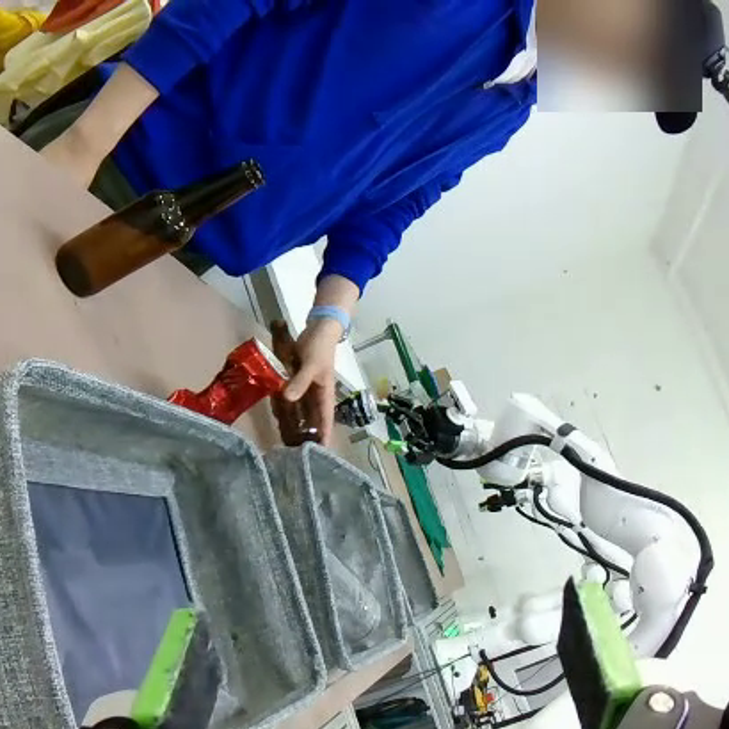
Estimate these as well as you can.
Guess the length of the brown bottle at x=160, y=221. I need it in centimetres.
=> 19.4 centimetres.
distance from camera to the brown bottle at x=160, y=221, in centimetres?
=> 49.9 centimetres.
